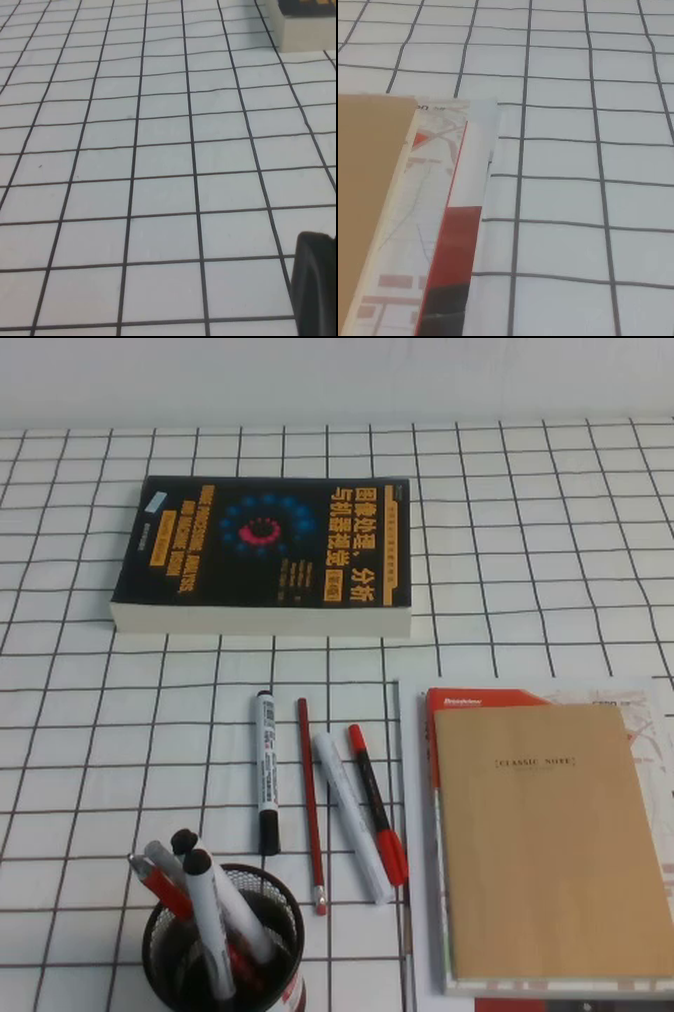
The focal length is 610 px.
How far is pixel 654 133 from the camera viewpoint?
1.264 feet

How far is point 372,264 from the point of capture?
27.3 centimetres

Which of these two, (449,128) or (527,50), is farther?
(527,50)

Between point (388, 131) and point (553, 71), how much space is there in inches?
5.87

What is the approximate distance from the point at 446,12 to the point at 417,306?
322mm

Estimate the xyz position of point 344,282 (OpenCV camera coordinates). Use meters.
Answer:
(-0.068, 0.049, 0.256)

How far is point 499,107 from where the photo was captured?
40.5 centimetres

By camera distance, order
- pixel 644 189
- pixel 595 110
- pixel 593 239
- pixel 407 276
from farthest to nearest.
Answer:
pixel 595 110 > pixel 644 189 > pixel 593 239 > pixel 407 276

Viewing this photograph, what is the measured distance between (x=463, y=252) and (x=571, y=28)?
0.877ft

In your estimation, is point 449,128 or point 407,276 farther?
point 449,128

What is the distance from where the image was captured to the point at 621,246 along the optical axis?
0.305m

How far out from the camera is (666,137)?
1.255ft

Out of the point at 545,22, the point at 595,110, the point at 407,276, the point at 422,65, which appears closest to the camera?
the point at 407,276

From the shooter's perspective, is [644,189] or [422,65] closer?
[644,189]

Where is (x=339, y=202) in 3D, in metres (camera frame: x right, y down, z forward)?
(-0.081, 0.017, 0.296)

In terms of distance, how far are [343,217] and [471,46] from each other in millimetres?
224

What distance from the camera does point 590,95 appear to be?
42.0 centimetres

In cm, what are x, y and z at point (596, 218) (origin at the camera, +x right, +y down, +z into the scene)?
(4.7, 2.7, 32.1)

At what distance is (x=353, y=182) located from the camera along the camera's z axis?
309mm

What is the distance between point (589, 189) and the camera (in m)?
0.340

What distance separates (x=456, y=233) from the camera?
0.990 feet

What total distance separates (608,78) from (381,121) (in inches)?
6.73

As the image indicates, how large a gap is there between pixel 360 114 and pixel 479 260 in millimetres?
122
